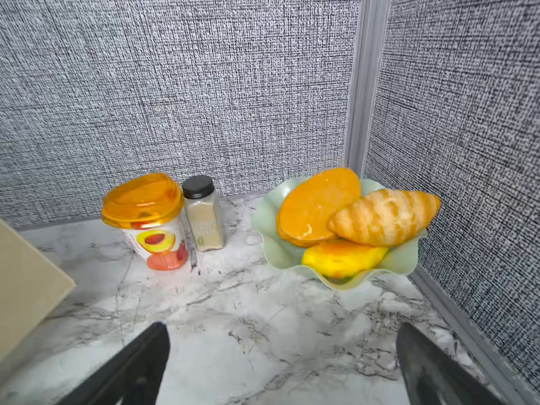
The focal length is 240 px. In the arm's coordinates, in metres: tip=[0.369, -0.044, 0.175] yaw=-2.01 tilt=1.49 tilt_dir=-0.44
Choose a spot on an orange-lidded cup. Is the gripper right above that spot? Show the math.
Orange-lidded cup: pixel (148, 222)
Spot straight below the gripper: below the image
Gap right in the image ≈ -0.168 m
Gap up in the image ≈ 0.177 m
Image right, in the arm's axes = (cos(yaw), sin(yaw)) = (cos(-2.01), sin(-2.01)) = (-0.425, -0.905)
Image up, in the arm's axes = (-sin(yaw), cos(yaw)) = (0.905, -0.425)
Move = gap right * image right + gap up * image up = -0.168 * (-0.425, -0.905) + 0.177 * (0.905, -0.425) = (0.232, 0.077) m
Goal = tip + move = (0.369, -0.044) + (0.232, 0.077) = (0.601, 0.033) m
Distance to move = sqrt(0.232^2 + 0.077^2) = 0.244 m
Lined up (within 0.02 m)? 0.244 >= 0.02, so no
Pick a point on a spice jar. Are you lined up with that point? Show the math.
Spice jar: pixel (204, 215)
Spot straight below the gripper: below the image
Gap right in the image ≈ -0.121 m
Gap up in the image ≈ 0.229 m
Image right, in the arm's axes = (cos(yaw), sin(yaw)) = (cos(-2.01), sin(-2.01)) = (-0.425, -0.905)
Image up, in the arm's axes = (-sin(yaw), cos(yaw)) = (0.905, -0.425)
Move = gap right * image right + gap up * image up = -0.121 * (-0.425, -0.905) + 0.229 * (0.905, -0.425) = (0.259, 0.012) m
Goal = tip + move = (0.369, -0.044) + (0.259, 0.012) = (0.628, -0.032) m
Distance to move = sqrt(0.259^2 + 0.012^2) = 0.259 m
Lined up (within 0.02 m)? 0.259 >= 0.02, so no
